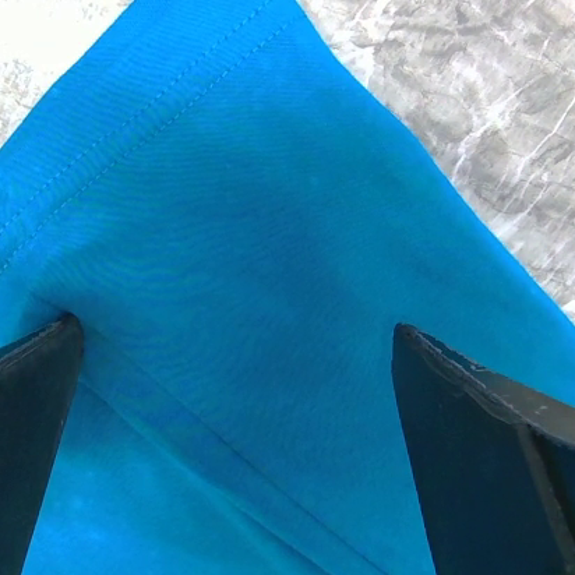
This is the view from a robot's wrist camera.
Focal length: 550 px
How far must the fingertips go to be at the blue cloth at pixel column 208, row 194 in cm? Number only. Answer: 3.8
